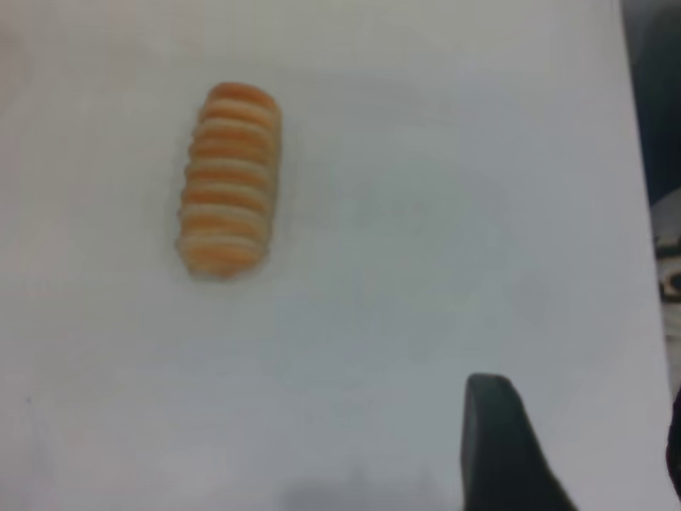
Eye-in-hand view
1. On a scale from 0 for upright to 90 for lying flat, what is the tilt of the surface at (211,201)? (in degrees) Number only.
77
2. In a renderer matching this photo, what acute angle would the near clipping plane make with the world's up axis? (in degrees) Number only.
68
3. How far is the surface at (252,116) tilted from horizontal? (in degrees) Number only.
13
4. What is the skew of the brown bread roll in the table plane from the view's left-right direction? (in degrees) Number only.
86
